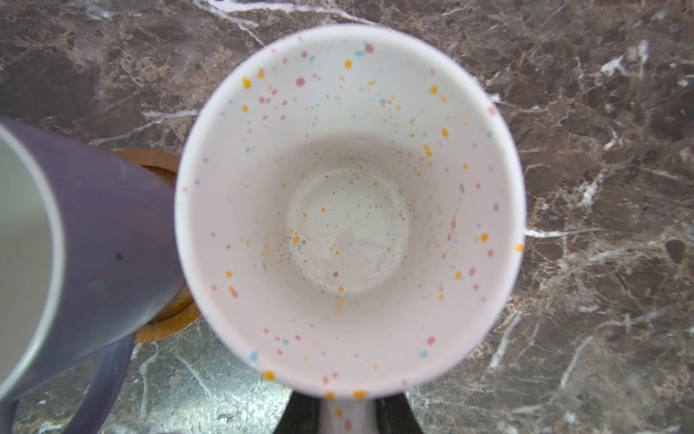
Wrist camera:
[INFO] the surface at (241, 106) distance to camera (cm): 6.8
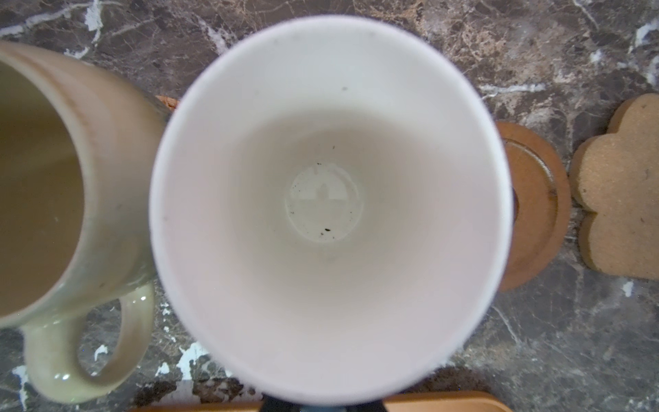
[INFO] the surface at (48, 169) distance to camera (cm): 12.1
